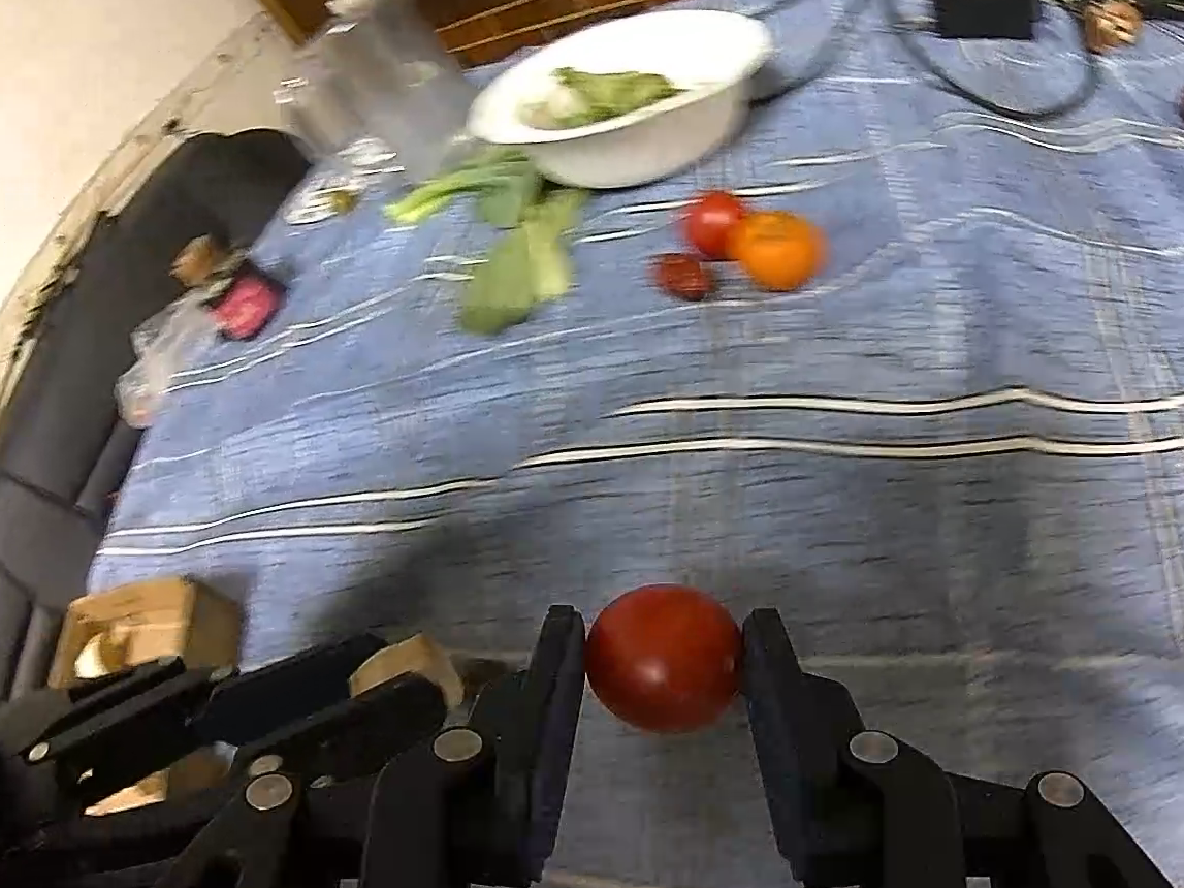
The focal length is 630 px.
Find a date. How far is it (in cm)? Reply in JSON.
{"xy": [688, 275], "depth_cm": 24.2}
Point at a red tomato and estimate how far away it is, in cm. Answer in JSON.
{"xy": [664, 657], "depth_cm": 11.1}
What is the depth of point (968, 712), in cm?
14.1
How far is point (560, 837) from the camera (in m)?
0.163
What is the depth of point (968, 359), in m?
0.179
